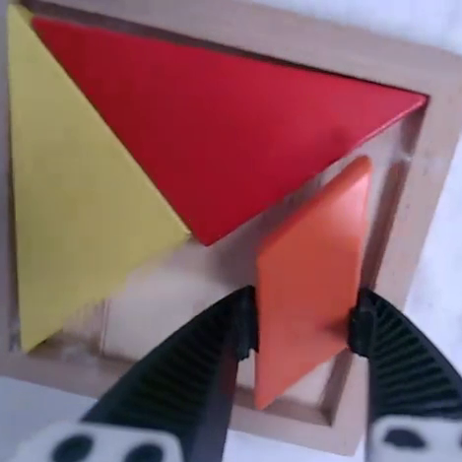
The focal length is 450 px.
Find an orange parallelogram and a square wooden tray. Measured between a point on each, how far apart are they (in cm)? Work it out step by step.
Orange parallelogram: pixel (307, 287), depth ≈ 11.9 cm
Square wooden tray: pixel (441, 157), depth ≈ 12.6 cm
Gap across the image ≈ 5.2 cm
Depth gap = 12.6 - 11.9 = 0.7 cm
Straight-line distance = sqrt(gap across the image^2 + depth gap^2) = sqrt(5.2^2 + 0.7^2) = 5.2 cm
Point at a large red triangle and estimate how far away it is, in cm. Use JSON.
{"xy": [225, 128], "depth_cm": 12.5}
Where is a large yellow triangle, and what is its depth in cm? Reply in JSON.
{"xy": [66, 218], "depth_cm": 13.8}
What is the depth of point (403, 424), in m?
0.078
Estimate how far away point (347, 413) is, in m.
0.155
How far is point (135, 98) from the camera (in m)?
0.124
